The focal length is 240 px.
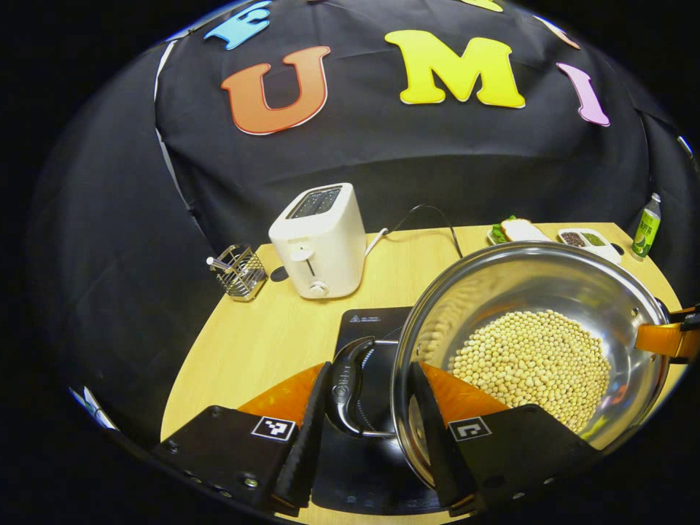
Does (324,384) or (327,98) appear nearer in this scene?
(324,384)

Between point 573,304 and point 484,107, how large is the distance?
531 millimetres

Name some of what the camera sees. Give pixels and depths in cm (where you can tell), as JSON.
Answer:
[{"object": "black cable", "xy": [425, 204]}, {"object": "black induction cooktop", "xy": [370, 327], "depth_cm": 27.4}, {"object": "white toaster", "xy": [319, 237], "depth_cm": 31.3}, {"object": "wire basket", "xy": [239, 272]}, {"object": "steel pot", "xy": [534, 273], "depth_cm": 16.7}]

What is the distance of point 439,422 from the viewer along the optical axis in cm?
6.5

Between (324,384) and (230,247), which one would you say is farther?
(230,247)

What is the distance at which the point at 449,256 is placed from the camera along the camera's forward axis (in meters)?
0.424

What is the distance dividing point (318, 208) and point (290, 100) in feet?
1.195

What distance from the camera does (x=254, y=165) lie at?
20.35 inches

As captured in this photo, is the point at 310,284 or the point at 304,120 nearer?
the point at 310,284

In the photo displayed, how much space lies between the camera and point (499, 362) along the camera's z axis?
0.478 feet

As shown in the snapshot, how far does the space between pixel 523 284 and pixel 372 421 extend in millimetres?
208

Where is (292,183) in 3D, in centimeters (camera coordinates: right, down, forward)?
(-14.9, -22.4, 54.5)

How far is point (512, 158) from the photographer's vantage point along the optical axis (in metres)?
0.428

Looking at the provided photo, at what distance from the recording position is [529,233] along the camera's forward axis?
36.5 centimetres

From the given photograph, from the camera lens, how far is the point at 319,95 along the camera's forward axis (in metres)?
0.408

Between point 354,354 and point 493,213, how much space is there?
599 millimetres

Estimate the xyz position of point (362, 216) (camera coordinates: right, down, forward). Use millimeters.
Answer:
(31, -133, 590)

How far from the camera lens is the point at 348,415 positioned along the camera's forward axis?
9.5 centimetres
